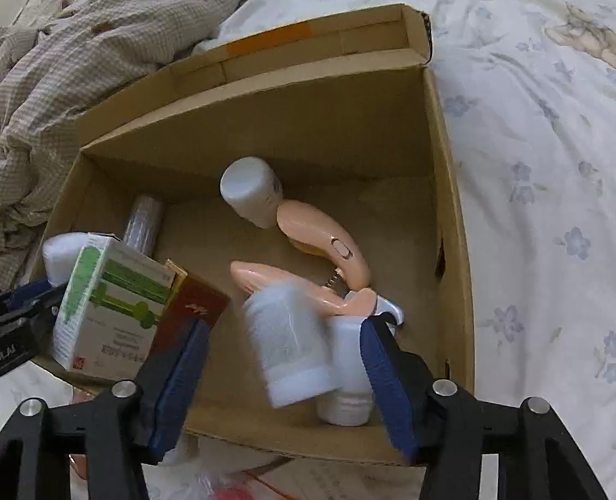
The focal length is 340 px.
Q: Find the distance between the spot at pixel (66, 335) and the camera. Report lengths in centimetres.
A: 13.9 cm.
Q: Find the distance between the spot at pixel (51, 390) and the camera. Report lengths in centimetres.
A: 25.9 cm.
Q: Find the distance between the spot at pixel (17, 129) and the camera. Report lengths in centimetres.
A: 26.3 cm.
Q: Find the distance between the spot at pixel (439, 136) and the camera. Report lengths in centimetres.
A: 13.7 cm.
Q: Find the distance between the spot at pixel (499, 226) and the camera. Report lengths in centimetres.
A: 20.2 cm.
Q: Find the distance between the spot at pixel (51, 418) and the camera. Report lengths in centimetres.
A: 6.0 cm.
